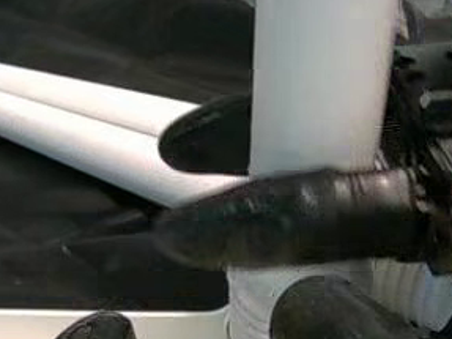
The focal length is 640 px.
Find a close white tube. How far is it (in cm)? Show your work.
Location: (122, 158)
Edges: (66, 163), (86, 116)
Apparent size = sqrt((86 - 66)^2 + (163 - 116)^2) = 51 px
True size: about 2.8 cm
Distance = focal length * true size / apparent size = 640 * 2.8 / 51 = 35.1 cm
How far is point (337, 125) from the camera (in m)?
0.159
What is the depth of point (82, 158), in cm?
34.0
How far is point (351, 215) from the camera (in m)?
0.159
